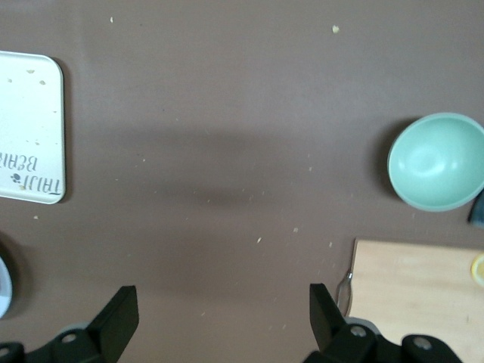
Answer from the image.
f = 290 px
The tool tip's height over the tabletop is 340 mm.
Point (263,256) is 0 mm above the tabletop.
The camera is 486 mm above the tabletop.
